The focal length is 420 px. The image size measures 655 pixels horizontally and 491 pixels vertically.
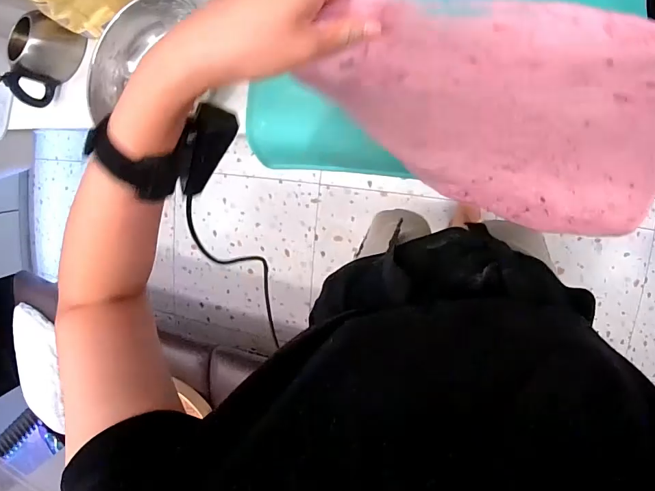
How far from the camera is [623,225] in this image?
37.1 cm

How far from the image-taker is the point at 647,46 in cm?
22.1

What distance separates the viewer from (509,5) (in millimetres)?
244

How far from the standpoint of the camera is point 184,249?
66.00 inches

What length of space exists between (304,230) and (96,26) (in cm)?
100.6

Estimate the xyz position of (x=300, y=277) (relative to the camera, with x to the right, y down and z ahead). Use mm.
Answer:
(-98, 118, 1541)

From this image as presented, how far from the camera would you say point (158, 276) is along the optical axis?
1737 mm

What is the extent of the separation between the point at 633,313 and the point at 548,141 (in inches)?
51.79

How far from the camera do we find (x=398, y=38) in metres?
0.263

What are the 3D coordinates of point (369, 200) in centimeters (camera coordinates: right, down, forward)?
(13.9, -15.1, 141.3)

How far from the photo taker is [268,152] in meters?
0.648

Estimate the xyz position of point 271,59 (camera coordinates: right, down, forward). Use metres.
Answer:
(-0.033, -0.099, 0.210)

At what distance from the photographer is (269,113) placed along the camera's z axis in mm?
618

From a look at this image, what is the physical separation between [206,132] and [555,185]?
1.163 feet

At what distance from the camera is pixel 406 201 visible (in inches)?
54.40

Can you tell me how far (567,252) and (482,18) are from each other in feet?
4.065
